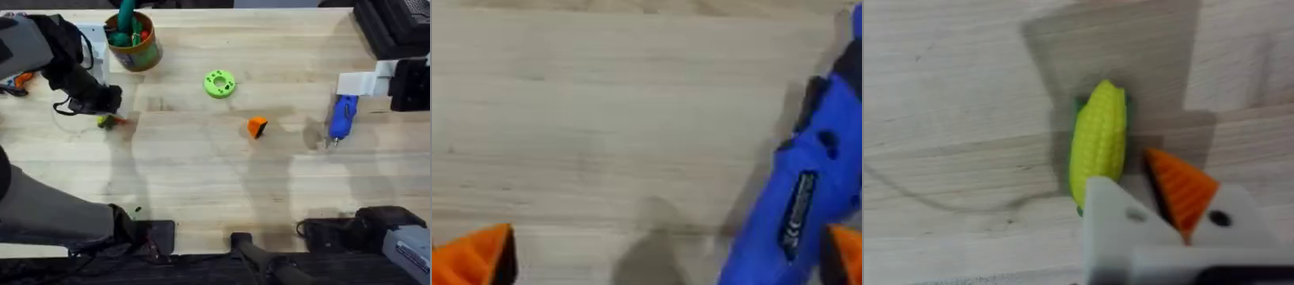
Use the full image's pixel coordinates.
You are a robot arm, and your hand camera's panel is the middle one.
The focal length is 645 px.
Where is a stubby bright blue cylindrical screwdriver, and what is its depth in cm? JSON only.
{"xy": [816, 208], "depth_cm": 35.4}
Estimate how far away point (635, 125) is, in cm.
40.3
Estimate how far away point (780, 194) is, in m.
0.358
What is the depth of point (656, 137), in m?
0.402
